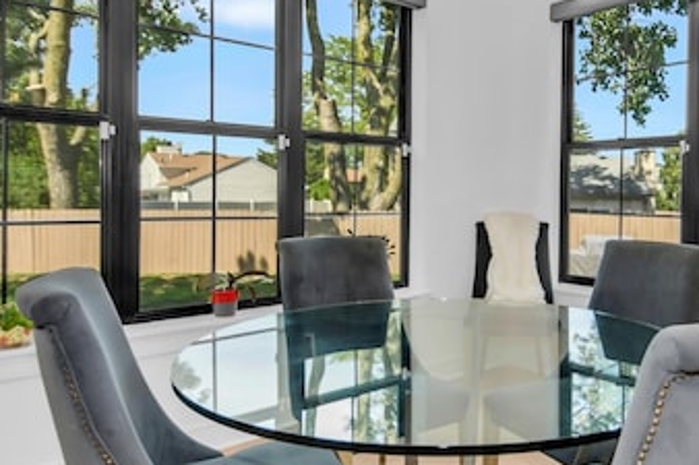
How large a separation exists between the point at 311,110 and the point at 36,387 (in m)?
1.73

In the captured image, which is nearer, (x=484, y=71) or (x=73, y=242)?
(x=73, y=242)

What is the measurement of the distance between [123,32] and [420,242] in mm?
1879

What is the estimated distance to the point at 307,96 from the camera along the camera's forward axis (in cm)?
341

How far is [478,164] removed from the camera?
13.0 ft

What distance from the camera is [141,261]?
299 cm

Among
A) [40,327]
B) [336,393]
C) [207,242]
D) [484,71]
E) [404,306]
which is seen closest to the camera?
[40,327]

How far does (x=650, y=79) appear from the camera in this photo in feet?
11.5

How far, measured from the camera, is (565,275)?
13.2 ft

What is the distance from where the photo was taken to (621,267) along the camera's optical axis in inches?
94.1

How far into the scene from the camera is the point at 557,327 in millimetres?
2161

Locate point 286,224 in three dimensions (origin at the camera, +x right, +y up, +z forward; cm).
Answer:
(-30, 5, 336)

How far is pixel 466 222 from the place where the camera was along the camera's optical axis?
12.9ft

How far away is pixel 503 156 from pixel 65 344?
3.32m

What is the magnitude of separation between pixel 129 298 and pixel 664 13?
3137mm

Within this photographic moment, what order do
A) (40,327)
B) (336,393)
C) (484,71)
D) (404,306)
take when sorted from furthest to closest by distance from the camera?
(484,71), (404,306), (336,393), (40,327)

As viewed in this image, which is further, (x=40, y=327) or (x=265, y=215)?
(x=265, y=215)

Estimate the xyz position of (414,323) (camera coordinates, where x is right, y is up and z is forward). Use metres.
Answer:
(0.24, -0.32, 2.30)

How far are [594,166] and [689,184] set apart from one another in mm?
682

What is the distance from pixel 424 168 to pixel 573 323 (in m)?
1.72

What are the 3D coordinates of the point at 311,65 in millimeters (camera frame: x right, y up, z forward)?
(-191, 890, 3413)

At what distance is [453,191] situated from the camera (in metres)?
3.86

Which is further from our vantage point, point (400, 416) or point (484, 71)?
point (484, 71)
